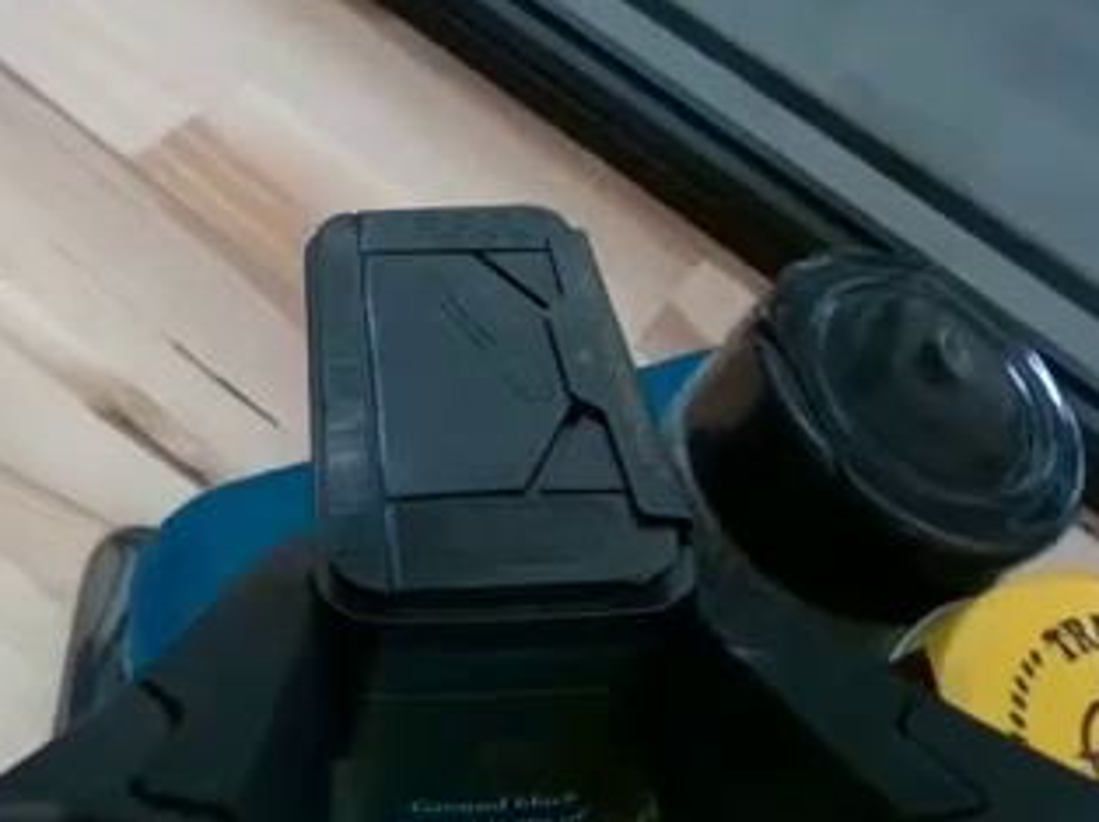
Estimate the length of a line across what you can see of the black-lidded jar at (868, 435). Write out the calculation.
Physical span ≈ 4.0 cm
Endpoints: (742, 326), (1015, 561)
Span in the image = √((1015 − 742)² + (561 − 326)²) = 360 px
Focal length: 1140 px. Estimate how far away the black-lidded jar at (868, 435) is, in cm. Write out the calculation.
Distance from the camera = focal length × physical span ÷ span in the image = 1140 × 4.0 ÷ 360 = 12.7 cm
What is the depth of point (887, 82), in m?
1.912
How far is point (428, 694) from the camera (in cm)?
9.2
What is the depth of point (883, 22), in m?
2.009
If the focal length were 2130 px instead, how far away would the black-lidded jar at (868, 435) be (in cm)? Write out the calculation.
Distance from the camera = focal length × physical span ÷ span in the image = 2130 × 4.0 ÷ 360 = 23.7 cm
